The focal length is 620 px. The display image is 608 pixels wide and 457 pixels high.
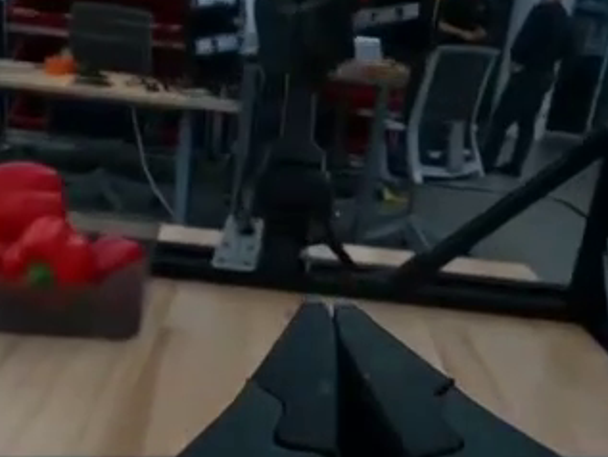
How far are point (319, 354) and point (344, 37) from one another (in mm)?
391

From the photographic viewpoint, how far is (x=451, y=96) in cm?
311.3

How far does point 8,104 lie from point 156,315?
3227mm

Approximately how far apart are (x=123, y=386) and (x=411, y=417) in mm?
480

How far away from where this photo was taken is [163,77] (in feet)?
10.61

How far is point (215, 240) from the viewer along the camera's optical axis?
0.84 m

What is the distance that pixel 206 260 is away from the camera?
29.07 inches

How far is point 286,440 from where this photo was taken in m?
0.06

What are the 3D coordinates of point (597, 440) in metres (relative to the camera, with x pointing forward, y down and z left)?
(0.521, 0.177, -0.244)

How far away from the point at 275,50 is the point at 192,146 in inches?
103.98

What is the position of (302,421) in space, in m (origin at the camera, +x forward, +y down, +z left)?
(0.066, 0.020, 0.000)

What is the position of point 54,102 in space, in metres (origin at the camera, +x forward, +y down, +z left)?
(3.385, -0.693, 1.380)

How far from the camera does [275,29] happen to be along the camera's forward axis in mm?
449

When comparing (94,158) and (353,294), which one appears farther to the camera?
(94,158)

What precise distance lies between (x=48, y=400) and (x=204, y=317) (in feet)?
0.64

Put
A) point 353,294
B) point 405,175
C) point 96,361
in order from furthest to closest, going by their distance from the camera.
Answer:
point 405,175 > point 353,294 > point 96,361

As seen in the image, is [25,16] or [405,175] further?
[25,16]

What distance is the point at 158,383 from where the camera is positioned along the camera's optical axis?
516 mm

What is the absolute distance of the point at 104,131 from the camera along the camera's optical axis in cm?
339.9

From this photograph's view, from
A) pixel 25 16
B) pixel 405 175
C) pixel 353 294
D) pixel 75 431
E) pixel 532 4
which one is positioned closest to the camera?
pixel 75 431

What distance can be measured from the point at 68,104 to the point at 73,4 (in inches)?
20.95

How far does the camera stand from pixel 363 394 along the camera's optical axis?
0.08m

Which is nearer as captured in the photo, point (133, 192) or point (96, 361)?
point (96, 361)
